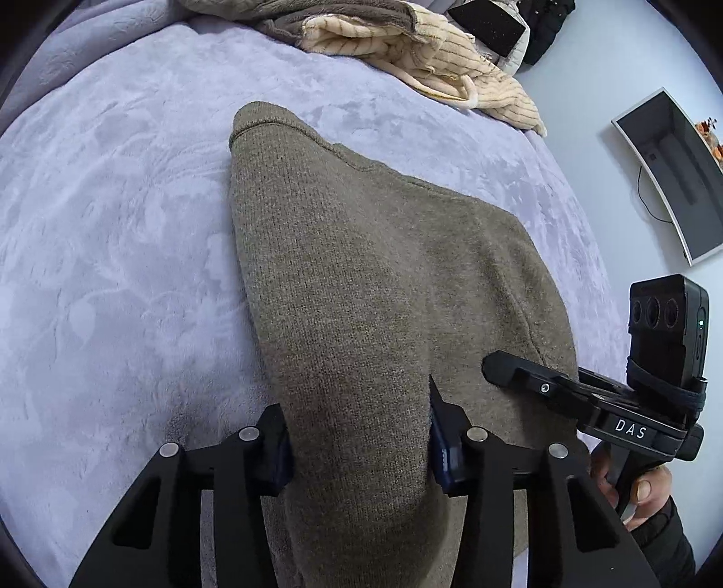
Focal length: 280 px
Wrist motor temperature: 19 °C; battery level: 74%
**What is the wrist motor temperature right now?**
19 °C

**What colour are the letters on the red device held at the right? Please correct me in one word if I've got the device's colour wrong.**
Black

**Distance, the brown knitted sweater at (361, 271) to the spot at (446, 277)? In centimetres, please.**
~8.1 cm.

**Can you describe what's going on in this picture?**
A brownish knitted garment lies on a pale lavender bed or similar soft surface, with black gripper jaws around it in the foreground. On the right, a hand holds another black gripper device that reaches toward the fabric. More clothes or fabric are piled at the far end, and a screen hangs on the wall.

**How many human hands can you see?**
There is one hand in view.

